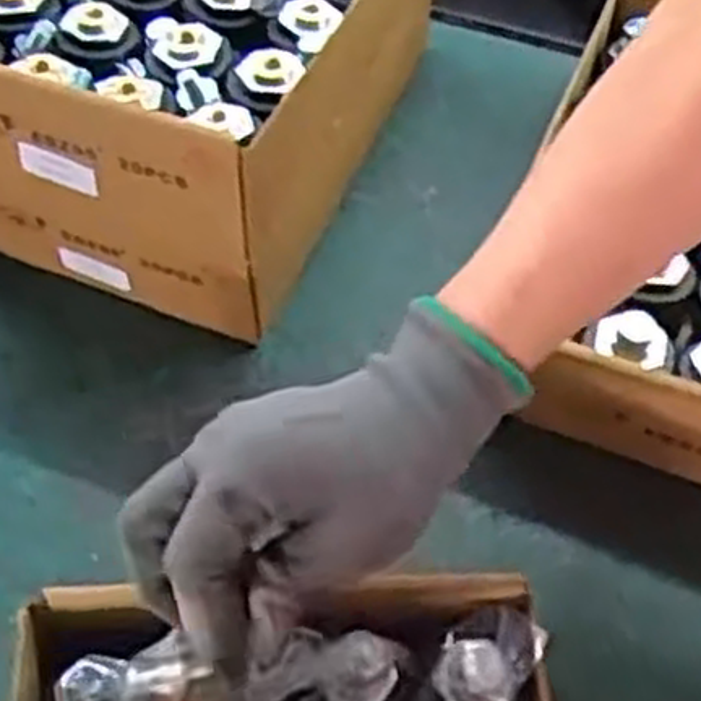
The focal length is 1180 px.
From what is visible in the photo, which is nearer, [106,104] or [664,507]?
[106,104]

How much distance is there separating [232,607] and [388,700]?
0.098 m

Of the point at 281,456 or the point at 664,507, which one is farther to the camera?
the point at 664,507

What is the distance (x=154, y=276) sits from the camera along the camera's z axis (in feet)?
1.925

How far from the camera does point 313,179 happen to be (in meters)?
0.598

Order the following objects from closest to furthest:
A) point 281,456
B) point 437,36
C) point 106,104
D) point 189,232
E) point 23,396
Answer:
point 281,456, point 106,104, point 189,232, point 23,396, point 437,36

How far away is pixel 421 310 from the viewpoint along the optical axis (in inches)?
16.57

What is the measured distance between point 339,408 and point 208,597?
0.241 ft

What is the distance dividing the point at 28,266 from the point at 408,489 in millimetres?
324

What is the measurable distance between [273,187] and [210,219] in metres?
0.034

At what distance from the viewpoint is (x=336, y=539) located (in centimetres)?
38.6

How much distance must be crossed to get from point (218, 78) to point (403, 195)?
15.5cm

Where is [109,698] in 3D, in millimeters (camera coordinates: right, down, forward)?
(-89, 127, 448)

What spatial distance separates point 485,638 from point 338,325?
0.212 m

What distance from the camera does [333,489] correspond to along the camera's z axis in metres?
0.385

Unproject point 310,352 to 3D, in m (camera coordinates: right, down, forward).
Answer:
(-0.021, 0.001, 0.617)

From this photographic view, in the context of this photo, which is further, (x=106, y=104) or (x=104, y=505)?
(x=104, y=505)

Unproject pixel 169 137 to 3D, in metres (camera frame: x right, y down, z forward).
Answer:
(-0.076, -0.089, 0.486)

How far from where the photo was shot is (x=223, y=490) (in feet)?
1.244

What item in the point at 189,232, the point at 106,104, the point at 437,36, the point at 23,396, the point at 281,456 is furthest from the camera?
the point at 437,36

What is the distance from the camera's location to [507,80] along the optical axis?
0.710m

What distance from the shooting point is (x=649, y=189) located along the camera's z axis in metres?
0.390

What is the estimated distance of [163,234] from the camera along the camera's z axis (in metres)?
0.550
